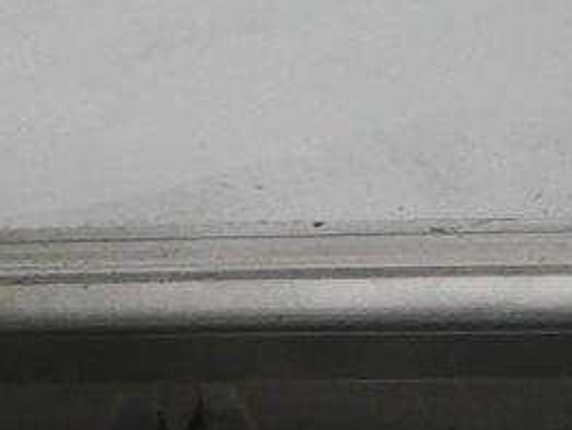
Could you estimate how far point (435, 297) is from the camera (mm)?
207 mm
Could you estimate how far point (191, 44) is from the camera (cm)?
21.2 cm
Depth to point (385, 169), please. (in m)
0.211 m
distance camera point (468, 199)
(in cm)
21.1 cm
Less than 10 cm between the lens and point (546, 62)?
no
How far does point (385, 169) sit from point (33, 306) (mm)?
73 mm
